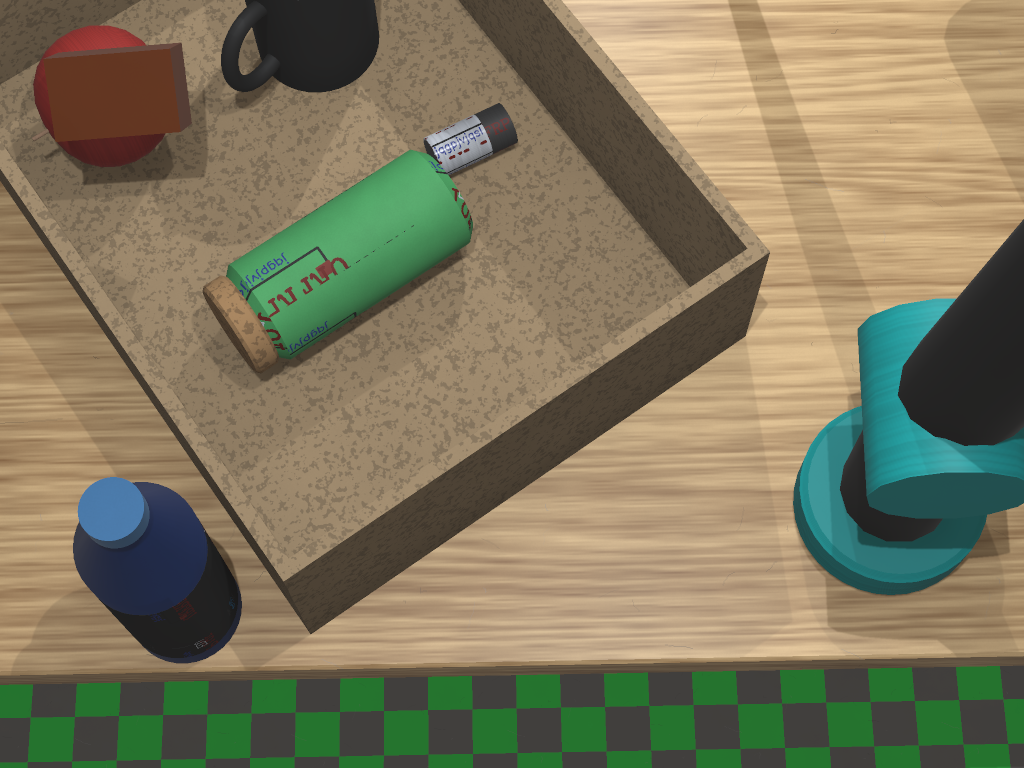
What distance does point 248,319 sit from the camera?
102.8cm

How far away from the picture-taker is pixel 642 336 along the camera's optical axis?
960mm

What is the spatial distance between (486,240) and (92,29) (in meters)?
0.255

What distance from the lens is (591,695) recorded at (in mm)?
1781

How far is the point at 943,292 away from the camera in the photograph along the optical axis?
43.15 inches

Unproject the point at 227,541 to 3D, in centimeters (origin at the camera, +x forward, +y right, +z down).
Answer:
(105.0, -15.8, 8.8)

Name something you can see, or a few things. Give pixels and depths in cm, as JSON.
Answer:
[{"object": "mug", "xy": [303, 43], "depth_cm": 108.6}, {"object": "jar", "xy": [340, 260], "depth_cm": 103.7}]

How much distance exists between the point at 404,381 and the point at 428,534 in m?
0.106

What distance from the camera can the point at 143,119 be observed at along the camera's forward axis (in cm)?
102.4

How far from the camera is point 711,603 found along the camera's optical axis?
3.396ft

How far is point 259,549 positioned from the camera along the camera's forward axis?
37.40 inches

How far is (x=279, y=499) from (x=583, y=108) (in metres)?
0.280

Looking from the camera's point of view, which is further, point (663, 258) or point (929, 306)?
point (663, 258)

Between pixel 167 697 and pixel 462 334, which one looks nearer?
pixel 462 334

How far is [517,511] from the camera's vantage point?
1.054m

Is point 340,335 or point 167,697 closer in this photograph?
point 340,335

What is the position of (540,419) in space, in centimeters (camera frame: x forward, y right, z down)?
(96.5, 1.5, 1.8)

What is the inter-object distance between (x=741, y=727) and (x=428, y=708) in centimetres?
29.4
